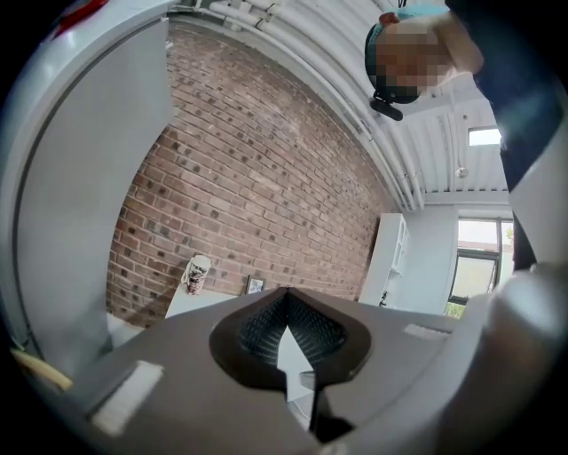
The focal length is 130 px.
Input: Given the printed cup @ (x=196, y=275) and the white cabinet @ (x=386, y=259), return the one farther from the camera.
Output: The white cabinet
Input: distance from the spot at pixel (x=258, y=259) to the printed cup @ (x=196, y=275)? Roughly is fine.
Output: 35 cm
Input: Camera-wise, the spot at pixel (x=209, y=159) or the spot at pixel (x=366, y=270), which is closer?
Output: The spot at pixel (x=209, y=159)
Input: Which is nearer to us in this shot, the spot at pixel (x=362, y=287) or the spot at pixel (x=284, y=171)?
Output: The spot at pixel (x=284, y=171)
